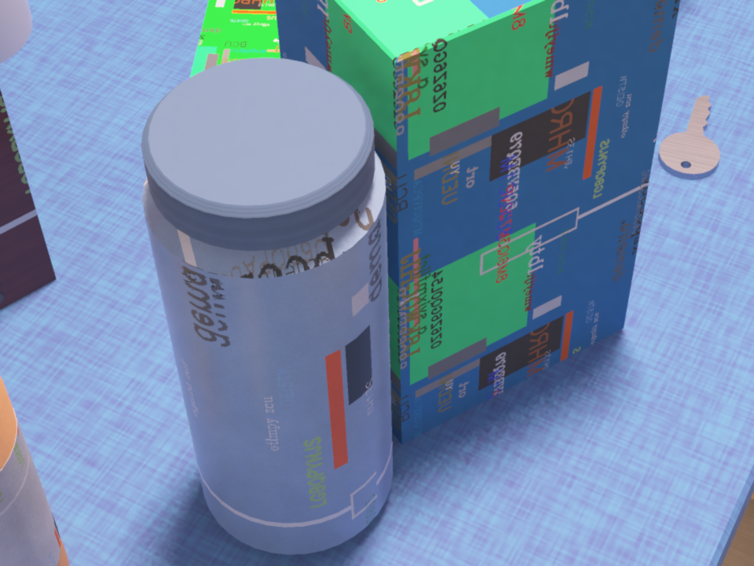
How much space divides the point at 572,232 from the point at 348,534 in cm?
11.5

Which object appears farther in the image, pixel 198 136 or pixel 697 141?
pixel 697 141

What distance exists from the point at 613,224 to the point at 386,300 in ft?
0.32

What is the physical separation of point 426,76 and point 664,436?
0.563 ft

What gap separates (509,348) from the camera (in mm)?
455

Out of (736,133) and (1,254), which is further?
(736,133)

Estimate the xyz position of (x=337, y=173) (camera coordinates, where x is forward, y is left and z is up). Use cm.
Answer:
(32.5, 0.9, 2.5)

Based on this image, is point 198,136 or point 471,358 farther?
point 471,358

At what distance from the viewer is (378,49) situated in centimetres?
34.3

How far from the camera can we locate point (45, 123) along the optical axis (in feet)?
1.86

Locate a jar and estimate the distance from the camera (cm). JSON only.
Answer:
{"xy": [276, 296], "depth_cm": 33.6}

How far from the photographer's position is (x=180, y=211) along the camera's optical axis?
1.069 feet

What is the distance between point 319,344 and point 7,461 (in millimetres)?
89

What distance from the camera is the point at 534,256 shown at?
16.81 inches

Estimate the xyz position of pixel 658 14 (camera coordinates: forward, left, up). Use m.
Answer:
(0.381, -0.076, 0.073)

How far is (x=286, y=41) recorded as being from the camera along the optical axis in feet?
1.30

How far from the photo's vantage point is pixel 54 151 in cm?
55.5

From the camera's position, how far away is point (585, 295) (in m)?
0.46
